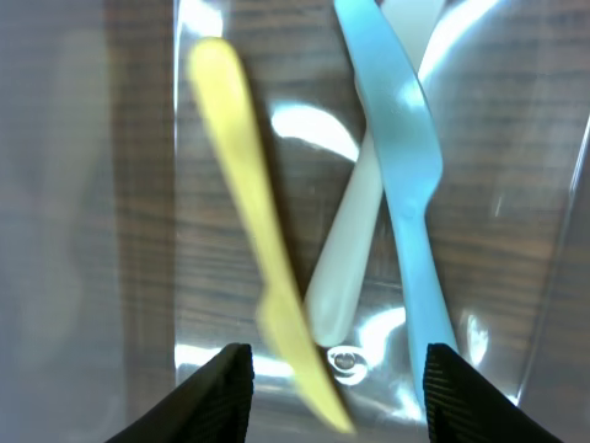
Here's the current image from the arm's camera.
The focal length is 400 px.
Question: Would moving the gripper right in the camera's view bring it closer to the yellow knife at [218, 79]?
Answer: no

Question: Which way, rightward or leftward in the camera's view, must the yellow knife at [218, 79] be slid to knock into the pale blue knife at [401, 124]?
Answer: rightward

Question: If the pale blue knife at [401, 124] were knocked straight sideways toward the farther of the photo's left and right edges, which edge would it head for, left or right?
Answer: left

